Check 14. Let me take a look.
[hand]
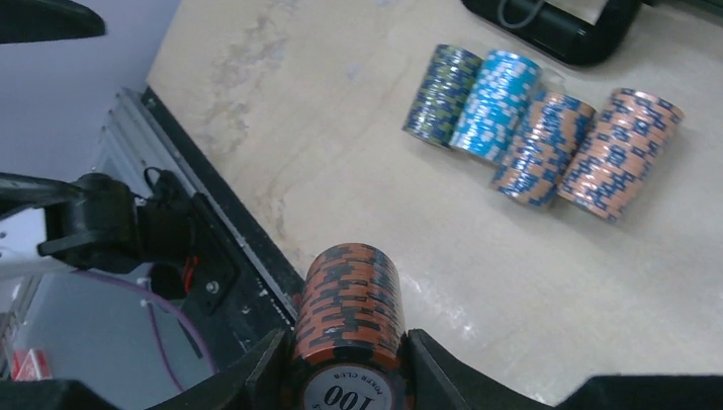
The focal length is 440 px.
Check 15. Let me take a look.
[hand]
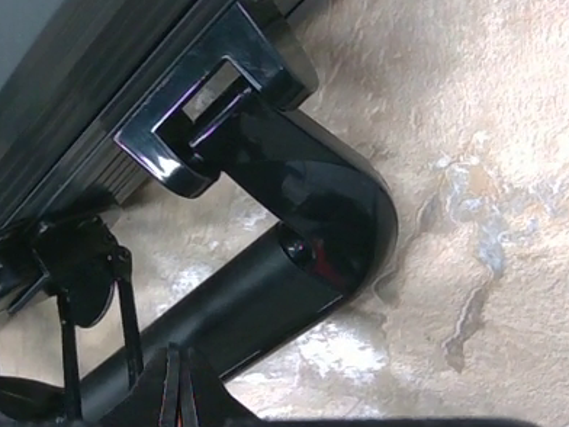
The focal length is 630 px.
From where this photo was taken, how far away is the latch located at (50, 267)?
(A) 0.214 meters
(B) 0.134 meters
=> B
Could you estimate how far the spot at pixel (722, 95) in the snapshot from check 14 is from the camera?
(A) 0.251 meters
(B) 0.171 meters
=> A
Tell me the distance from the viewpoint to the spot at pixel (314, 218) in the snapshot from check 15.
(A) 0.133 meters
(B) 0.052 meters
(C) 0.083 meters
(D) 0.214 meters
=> A
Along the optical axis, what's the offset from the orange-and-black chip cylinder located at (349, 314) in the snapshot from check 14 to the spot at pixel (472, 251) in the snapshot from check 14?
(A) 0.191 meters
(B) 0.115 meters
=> A
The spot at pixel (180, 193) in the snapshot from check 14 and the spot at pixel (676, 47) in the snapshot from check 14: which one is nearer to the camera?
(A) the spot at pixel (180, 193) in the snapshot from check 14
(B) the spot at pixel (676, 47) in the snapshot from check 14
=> B
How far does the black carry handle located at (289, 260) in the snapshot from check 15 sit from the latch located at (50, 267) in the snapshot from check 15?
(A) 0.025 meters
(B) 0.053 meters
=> B
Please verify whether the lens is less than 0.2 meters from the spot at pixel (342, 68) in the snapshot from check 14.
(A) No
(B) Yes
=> A
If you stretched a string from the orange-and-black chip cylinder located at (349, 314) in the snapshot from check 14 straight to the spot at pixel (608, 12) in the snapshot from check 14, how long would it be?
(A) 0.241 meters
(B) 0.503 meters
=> A
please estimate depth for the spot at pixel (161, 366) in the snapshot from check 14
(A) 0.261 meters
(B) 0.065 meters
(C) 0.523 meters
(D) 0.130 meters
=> C
